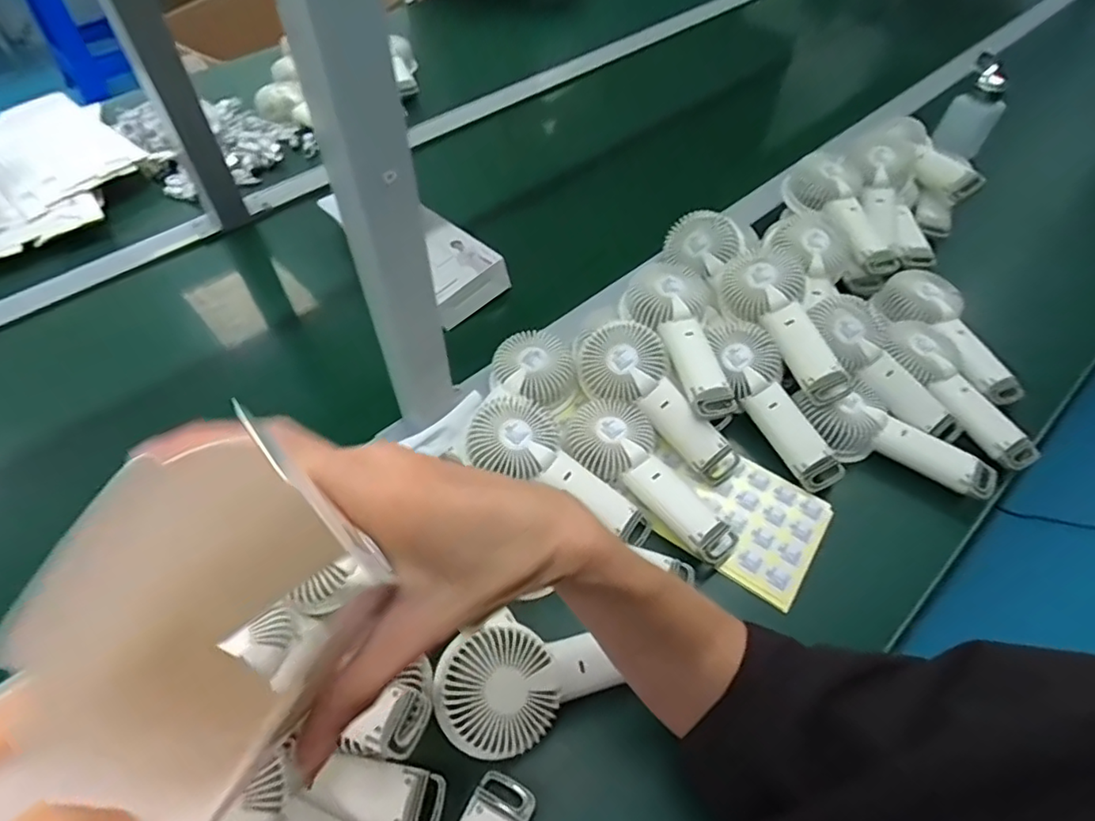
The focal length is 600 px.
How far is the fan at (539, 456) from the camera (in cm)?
53.7
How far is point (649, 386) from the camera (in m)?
0.550
